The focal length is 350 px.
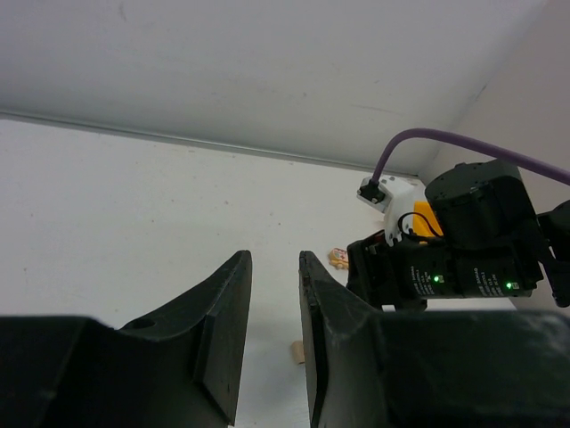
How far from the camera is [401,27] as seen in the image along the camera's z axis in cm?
72.9

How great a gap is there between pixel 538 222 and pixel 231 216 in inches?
18.50

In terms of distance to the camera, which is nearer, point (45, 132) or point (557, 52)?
point (45, 132)

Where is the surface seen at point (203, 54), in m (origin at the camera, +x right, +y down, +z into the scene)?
(-0.161, -0.314, 0.662)

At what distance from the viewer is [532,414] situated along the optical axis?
29 mm

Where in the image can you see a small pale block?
(298,352)

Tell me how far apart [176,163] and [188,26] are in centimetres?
24.8

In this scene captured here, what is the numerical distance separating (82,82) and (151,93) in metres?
0.121

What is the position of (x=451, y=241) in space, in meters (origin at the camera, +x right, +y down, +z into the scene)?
(0.141, 0.019, 0.296)

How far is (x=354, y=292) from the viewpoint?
35.5 centimetres

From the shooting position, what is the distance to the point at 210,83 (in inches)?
27.73

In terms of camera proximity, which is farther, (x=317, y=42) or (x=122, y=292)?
(x=317, y=42)

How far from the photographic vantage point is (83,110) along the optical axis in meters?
0.670

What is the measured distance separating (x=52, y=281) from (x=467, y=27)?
932mm

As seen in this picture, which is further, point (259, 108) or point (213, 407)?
point (259, 108)

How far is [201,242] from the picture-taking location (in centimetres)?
56.7

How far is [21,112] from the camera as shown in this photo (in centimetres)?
63.8

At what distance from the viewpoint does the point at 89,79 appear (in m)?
0.636
